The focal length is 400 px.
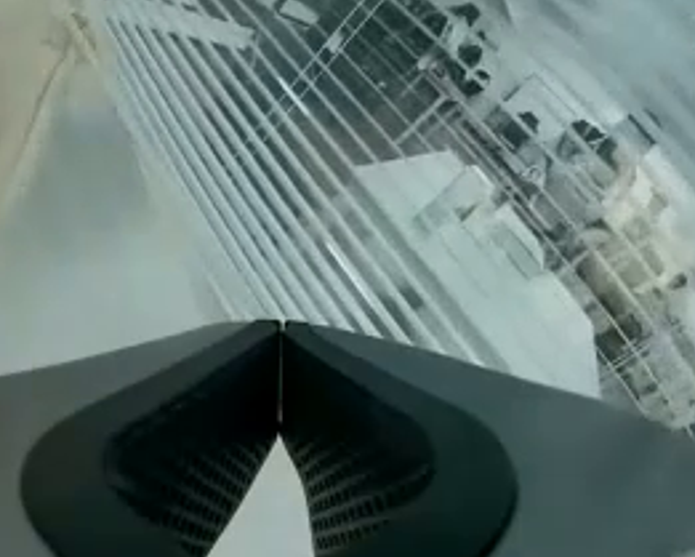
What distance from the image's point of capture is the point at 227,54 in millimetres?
400

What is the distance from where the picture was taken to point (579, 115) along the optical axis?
0.263 metres

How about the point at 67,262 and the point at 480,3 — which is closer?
the point at 480,3

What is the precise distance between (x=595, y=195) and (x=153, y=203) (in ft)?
1.531

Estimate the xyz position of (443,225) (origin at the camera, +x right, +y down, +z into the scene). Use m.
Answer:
(0.081, -0.042, 0.341)

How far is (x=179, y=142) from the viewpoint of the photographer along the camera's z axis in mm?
461

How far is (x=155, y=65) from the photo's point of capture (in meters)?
0.453

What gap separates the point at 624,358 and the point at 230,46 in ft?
1.604

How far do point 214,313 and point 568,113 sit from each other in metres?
0.405

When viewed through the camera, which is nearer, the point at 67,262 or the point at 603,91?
the point at 603,91

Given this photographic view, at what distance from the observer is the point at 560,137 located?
27.4 centimetres

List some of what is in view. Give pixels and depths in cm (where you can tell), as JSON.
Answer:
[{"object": "blinds", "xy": [501, 51], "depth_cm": 27.3}, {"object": "bag", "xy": [1, 99]}]

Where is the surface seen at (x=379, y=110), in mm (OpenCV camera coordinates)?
(32, -147, 338)

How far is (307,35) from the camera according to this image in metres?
0.348

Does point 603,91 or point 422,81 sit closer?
point 603,91

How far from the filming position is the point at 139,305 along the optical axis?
407mm

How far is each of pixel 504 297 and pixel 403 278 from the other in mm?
88

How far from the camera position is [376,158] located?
353 mm
